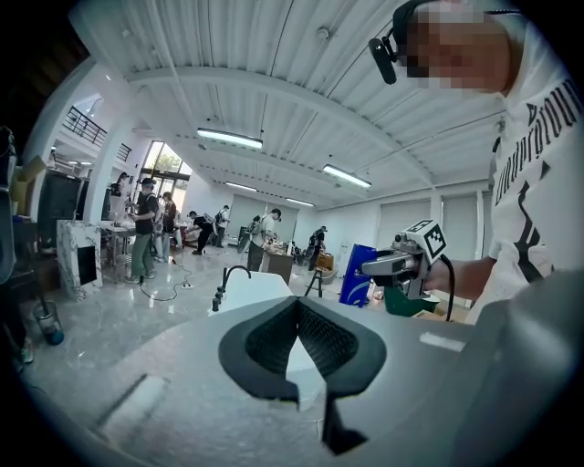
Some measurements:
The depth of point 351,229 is 4.8 m.
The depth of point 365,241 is 4.2 m.
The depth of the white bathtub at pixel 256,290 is 1.4 m.
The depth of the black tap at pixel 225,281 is 1.1 m.
